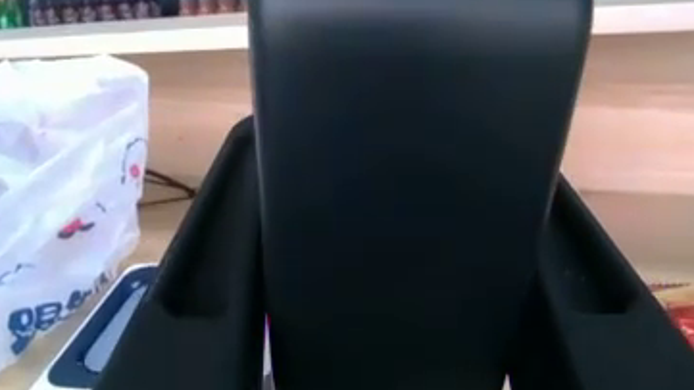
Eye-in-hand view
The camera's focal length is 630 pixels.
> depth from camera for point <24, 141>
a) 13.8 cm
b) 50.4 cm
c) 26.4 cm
b
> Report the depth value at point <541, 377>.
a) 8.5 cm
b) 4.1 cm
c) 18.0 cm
a
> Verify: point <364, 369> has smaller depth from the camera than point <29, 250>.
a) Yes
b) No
a
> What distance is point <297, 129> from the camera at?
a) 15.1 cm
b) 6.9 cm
b
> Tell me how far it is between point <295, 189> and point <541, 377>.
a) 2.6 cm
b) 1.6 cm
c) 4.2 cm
c
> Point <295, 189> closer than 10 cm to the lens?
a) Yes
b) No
a
